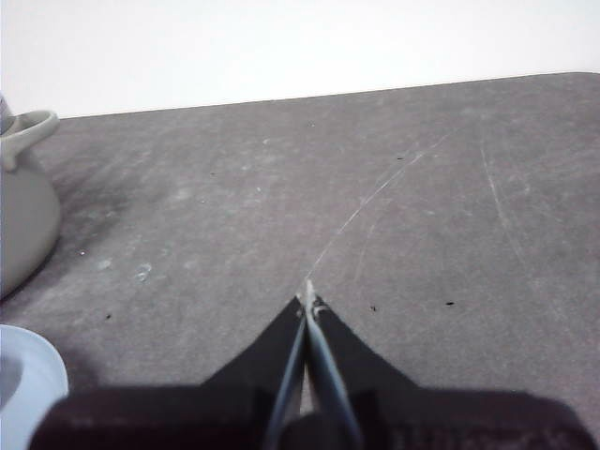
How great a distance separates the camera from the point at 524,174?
434mm

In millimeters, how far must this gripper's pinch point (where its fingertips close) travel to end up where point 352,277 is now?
196

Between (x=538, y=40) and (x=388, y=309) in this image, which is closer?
(x=388, y=309)

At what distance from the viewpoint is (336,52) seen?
27.54 inches

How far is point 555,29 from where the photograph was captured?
66.7 centimetres

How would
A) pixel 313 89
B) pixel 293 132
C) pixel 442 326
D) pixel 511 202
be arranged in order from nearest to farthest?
pixel 442 326 < pixel 511 202 < pixel 293 132 < pixel 313 89

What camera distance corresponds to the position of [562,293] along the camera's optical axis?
11.43 inches

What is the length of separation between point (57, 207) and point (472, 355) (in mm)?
361

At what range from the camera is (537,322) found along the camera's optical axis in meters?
0.27

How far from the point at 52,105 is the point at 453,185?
0.71m

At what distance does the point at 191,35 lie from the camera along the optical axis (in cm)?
69.2

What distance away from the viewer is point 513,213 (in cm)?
37.7

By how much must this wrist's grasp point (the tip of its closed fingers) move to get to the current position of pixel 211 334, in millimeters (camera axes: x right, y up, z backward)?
(-66, -50, -157)

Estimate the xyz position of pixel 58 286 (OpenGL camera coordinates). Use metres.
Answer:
(-0.205, -0.052, -0.350)

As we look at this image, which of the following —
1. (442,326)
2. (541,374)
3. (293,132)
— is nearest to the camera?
(541,374)

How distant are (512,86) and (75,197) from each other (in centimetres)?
65.2

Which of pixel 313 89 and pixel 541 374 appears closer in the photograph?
pixel 541 374

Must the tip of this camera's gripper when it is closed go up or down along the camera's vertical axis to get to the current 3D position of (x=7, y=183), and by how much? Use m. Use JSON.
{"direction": "up", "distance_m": 0.056}

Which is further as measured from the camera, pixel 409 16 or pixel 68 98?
pixel 68 98

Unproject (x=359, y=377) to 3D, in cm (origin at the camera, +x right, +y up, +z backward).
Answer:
(1.0, -3.0, -8.2)

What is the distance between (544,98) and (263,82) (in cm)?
43.8

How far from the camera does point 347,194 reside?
435 mm

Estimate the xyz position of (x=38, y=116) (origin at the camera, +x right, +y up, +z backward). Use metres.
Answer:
(-0.226, 0.090, -0.357)

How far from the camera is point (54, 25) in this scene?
68.9 centimetres

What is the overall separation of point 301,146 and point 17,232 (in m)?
0.33

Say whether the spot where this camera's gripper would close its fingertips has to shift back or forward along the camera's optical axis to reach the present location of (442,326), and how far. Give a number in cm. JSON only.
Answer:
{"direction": "forward", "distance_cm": 14.2}

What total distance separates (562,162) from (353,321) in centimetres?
31.5
